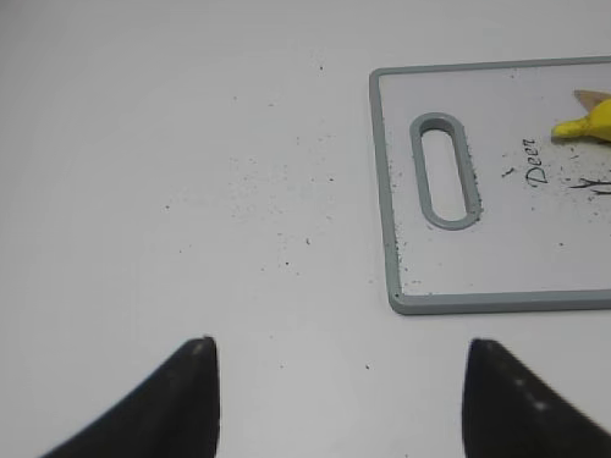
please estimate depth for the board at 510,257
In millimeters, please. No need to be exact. 381 mm
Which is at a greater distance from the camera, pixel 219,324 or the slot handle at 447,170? the slot handle at 447,170
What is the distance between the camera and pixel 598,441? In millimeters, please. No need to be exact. 81 mm
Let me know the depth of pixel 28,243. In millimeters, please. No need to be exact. 424 mm
